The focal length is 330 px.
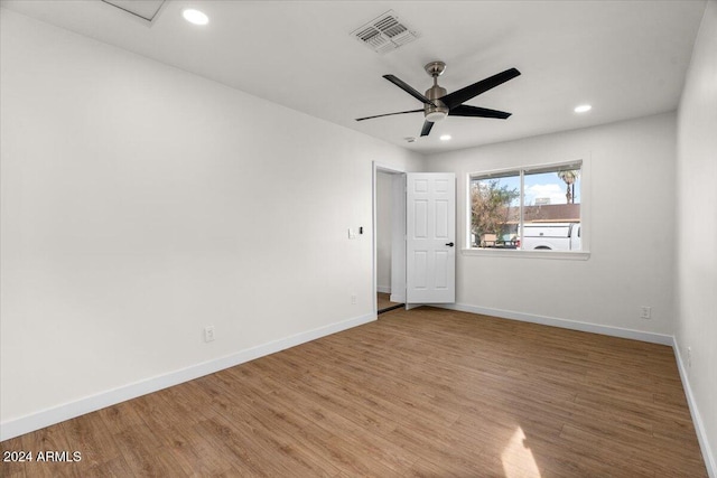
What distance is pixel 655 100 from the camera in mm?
3314

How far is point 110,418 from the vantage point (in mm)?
2240

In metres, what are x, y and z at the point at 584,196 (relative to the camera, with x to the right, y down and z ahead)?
(2.90, -0.55, 4.22)

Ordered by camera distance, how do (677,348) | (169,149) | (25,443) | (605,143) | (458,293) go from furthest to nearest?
(458,293) > (605,143) > (677,348) > (169,149) > (25,443)

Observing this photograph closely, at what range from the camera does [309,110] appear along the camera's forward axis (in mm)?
3646

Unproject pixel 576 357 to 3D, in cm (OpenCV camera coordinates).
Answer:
(219, 119, 330)

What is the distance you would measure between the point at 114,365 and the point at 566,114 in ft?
16.2

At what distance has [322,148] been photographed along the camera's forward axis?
396cm

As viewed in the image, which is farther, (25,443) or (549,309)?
(549,309)

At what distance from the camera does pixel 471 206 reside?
5293 millimetres

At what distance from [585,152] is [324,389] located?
4.21m

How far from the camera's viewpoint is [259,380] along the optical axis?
281 centimetres

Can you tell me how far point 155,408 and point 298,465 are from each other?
49.9 inches

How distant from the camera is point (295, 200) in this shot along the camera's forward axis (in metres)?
3.65

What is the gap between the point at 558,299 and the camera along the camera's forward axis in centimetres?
438

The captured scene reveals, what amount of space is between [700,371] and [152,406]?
366 cm

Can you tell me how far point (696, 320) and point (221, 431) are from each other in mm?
3212

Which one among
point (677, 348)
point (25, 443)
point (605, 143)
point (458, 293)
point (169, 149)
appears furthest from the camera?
point (458, 293)

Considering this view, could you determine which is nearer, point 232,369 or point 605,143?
point 232,369

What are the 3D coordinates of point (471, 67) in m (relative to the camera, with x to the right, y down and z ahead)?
(0.91, -1.39, 2.67)

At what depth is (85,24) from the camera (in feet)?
7.09

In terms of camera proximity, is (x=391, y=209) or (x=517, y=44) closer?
(x=517, y=44)

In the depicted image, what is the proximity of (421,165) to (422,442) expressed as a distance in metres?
4.54
